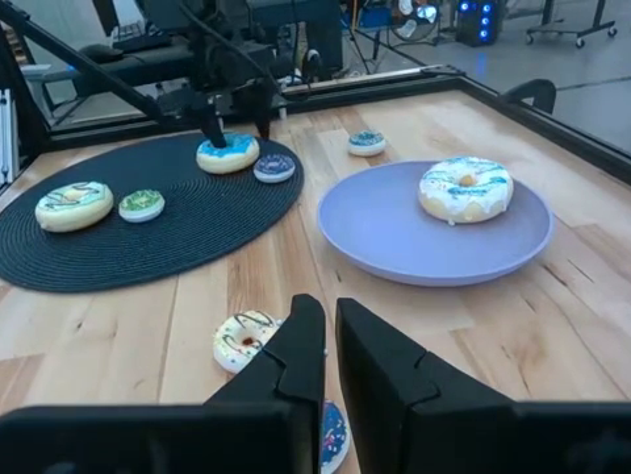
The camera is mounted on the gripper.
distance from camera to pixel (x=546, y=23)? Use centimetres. 379.2 cm.
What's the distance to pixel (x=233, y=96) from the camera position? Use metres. 0.694 m.
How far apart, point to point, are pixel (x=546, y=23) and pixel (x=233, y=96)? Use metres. 4.072 m.
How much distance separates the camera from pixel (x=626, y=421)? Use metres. 0.037 m.
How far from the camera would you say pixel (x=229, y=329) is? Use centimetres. 28.7 cm.
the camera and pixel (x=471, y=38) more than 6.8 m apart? No.
